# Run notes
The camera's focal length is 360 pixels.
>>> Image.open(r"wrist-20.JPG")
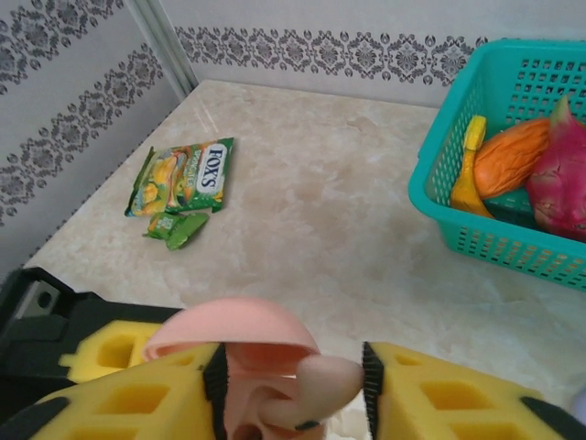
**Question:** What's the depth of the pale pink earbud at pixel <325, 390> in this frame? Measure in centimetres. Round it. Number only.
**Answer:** 9

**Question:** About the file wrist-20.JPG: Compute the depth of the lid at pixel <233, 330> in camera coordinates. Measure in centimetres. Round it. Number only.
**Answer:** 9

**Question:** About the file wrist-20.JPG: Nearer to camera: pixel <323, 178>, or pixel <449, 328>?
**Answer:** pixel <449, 328>

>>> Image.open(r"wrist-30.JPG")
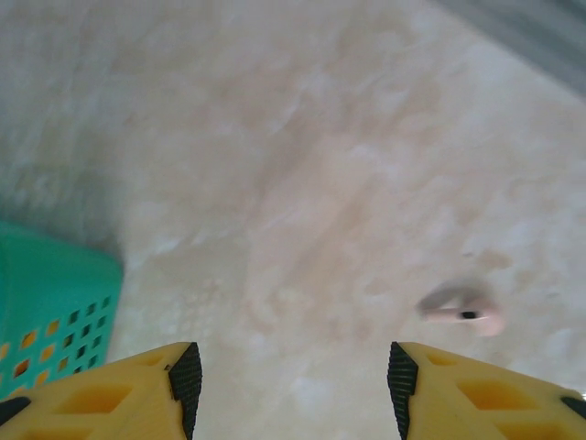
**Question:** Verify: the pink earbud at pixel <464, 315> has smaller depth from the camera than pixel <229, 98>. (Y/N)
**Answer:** Y.

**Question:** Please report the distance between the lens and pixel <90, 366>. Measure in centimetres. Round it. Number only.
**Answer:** 18

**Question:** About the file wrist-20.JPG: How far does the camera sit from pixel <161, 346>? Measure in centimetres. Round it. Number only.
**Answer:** 9

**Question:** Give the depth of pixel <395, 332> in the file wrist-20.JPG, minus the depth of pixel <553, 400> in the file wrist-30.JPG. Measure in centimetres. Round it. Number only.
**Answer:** 29

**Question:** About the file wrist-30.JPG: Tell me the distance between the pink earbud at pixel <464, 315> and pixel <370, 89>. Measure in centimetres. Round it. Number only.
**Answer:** 12

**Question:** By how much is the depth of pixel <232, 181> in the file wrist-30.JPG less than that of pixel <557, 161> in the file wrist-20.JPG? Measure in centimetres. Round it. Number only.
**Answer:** 13

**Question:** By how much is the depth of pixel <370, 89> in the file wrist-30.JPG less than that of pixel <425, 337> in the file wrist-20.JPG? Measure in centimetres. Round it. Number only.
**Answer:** 16

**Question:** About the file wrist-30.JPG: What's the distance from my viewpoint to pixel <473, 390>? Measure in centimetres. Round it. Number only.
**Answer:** 7

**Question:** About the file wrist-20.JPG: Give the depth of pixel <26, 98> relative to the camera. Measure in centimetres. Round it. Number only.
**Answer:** 53

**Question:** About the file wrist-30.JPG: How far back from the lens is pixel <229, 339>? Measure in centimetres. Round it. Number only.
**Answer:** 19

